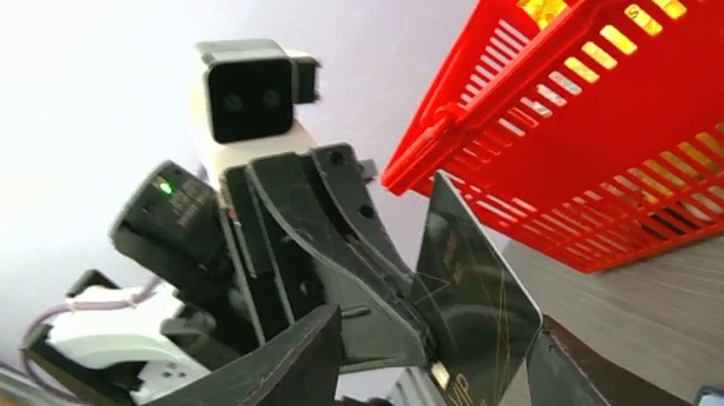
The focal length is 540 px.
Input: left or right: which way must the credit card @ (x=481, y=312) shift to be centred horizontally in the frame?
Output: left
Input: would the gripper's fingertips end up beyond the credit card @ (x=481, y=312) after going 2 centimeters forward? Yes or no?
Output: yes
